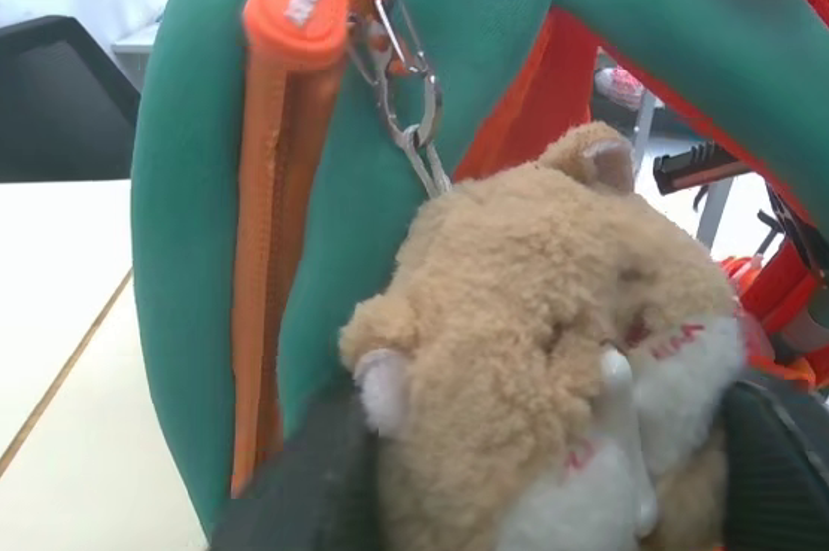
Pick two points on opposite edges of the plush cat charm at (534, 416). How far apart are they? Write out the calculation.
Actual span ~ 4.6 cm
Edges: (382, 439), (728, 387)
Span in the image = sqrt((728 - 382)**2 + (439 - 387)**2) = 350 px
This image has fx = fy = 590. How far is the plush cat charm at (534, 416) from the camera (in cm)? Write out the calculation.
Distance from the camera = focal length * actual span / span in the image = 590 * 4.6 / 350 = 7.8 cm
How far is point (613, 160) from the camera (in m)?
0.09
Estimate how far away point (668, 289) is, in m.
0.08
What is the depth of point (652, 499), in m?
0.07
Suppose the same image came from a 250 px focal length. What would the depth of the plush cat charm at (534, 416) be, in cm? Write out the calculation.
Distance from the camera = focal length * actual span / span in the image = 250 * 4.6 / 350 = 3.3 cm
